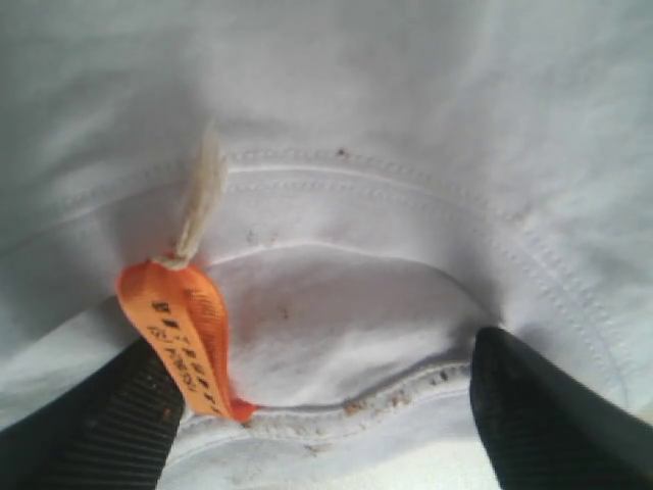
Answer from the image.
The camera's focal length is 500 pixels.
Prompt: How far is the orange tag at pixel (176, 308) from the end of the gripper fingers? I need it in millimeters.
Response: 44 mm.

